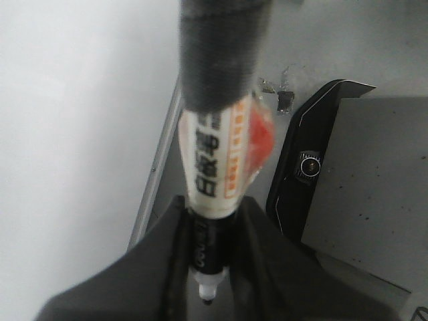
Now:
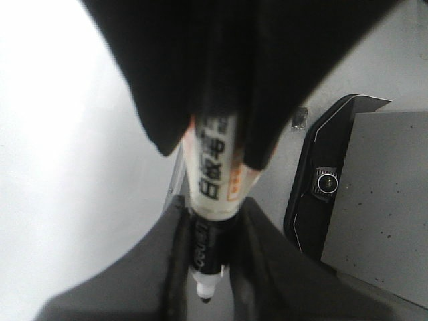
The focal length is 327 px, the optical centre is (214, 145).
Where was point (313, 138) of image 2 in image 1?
[298, 122]
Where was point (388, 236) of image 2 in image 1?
[367, 218]
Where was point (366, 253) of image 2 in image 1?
[344, 235]
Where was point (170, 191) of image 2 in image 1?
[154, 170]
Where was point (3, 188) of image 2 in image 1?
out of view
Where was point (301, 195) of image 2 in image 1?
[285, 178]
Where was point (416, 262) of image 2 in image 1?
[392, 243]
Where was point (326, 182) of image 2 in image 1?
[308, 165]
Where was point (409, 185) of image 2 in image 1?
[389, 169]
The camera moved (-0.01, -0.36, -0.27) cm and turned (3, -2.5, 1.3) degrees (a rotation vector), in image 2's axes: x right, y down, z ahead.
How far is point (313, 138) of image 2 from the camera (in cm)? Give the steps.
Match in image 1: (298, 122)
Lens distortion: small
With the camera's turn undone = (298, 122) rotated by (-3, 2.5, -1.3) degrees = (313, 137)
Parallax in y = 137 - 138 = -1 px, too small to triangulate
Estimated depth ~ 98.1 cm
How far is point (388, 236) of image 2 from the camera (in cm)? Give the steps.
Match in image 1: (367, 218)
Lens distortion: small
With the camera's turn undone = (367, 218) rotated by (-3, 2.5, -1.3) degrees = (389, 234)
Parallax in y = 234 - 236 = -2 px, too small to triangulate
Estimated depth ~ 58.8 cm
